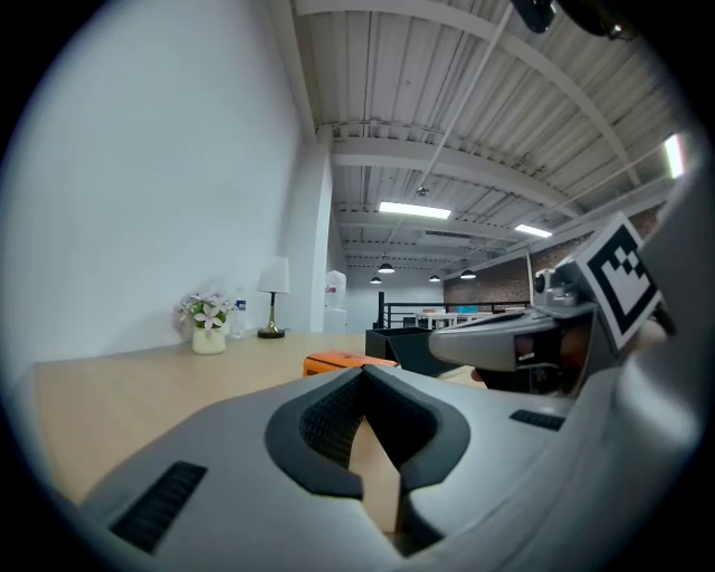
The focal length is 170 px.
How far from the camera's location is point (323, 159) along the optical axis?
4.616ft

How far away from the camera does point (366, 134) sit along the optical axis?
5.438 feet

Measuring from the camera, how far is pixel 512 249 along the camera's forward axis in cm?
379.4

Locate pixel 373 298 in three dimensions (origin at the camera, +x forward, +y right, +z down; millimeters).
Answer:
(4470, 398, 381)

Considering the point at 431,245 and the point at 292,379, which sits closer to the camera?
the point at 292,379

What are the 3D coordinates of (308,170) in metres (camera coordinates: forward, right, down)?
(1.379, -0.469, -1.079)

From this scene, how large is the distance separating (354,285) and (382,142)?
3.361 m

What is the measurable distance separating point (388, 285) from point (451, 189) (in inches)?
107.16

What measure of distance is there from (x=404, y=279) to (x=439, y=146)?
337.0 cm

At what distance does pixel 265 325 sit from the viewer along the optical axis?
0.997 metres

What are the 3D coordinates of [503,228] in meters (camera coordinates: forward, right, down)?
(3.539, 3.821, -1.490)

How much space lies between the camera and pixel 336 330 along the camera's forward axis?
1821mm

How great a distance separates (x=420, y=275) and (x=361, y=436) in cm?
467.9

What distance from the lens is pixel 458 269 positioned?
14.639ft

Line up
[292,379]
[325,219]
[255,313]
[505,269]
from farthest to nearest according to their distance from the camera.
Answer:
[505,269] → [325,219] → [255,313] → [292,379]

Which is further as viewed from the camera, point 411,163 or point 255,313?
point 411,163

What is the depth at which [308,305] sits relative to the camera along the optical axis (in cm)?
122.7

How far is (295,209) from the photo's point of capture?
1319mm

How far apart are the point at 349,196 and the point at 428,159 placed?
5.249 ft

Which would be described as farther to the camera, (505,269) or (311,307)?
(505,269)

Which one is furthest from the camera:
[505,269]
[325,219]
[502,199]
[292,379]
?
[505,269]

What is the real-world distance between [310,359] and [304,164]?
1758mm

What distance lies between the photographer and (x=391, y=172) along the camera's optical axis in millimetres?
2299
